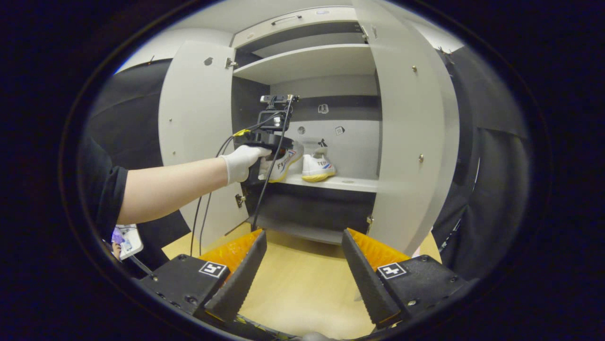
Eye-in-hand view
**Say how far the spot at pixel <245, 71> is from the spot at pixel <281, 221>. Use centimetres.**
63.6 cm

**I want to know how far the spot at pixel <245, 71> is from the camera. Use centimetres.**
36.5 cm

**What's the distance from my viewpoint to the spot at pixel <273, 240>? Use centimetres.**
54.9 cm

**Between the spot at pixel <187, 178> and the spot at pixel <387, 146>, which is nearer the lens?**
the spot at pixel <187, 178>

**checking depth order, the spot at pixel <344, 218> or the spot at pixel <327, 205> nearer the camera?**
the spot at pixel <344, 218>

